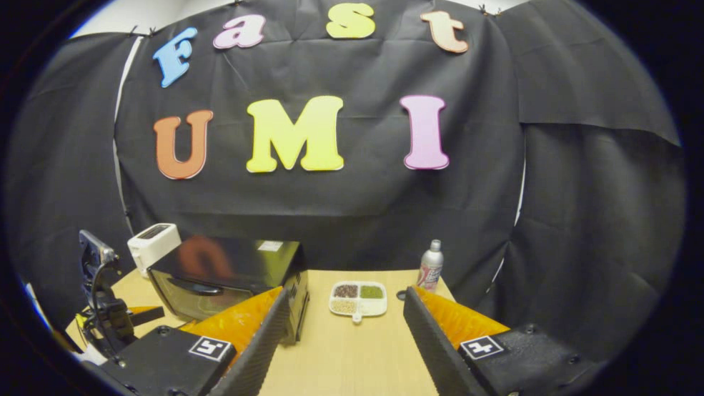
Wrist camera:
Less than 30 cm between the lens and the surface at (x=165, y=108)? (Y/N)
N
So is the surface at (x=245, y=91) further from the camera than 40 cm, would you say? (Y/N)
Y
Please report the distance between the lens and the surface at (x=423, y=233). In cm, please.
78.9
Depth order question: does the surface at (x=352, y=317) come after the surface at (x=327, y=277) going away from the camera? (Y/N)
N
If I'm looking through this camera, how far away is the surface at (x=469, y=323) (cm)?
8.9
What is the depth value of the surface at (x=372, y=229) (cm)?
78.7
